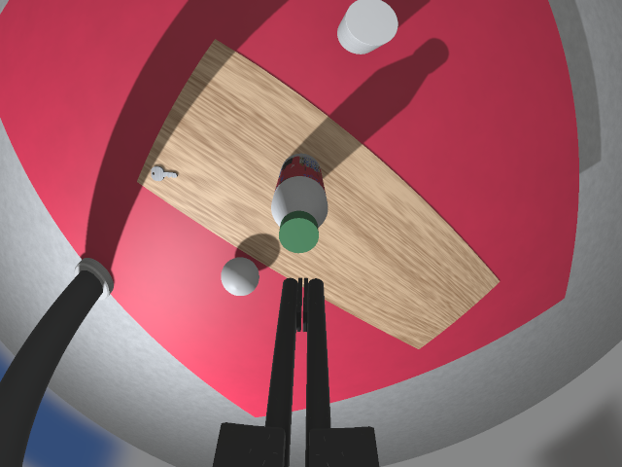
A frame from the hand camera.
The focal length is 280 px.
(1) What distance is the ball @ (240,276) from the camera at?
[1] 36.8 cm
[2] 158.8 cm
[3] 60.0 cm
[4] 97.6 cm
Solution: [1]
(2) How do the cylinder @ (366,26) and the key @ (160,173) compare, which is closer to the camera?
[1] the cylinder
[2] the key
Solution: [1]
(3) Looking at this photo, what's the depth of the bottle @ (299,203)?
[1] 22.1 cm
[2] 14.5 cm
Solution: [1]
